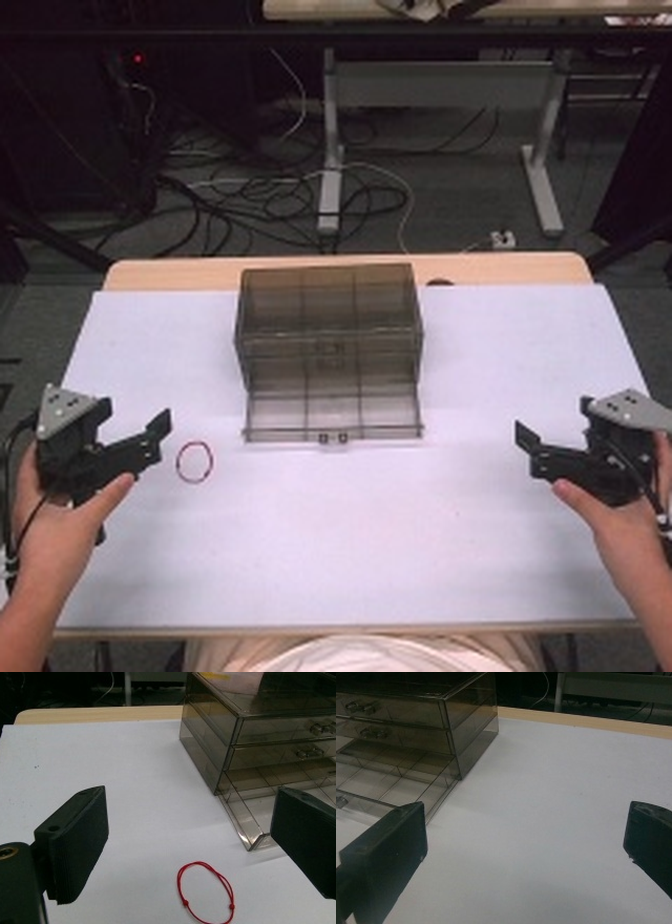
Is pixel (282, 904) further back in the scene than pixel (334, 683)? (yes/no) no
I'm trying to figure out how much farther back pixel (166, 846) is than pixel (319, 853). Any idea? 14.9 centimetres
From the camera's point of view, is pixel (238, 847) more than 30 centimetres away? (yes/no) no
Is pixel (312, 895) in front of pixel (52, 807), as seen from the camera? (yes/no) yes
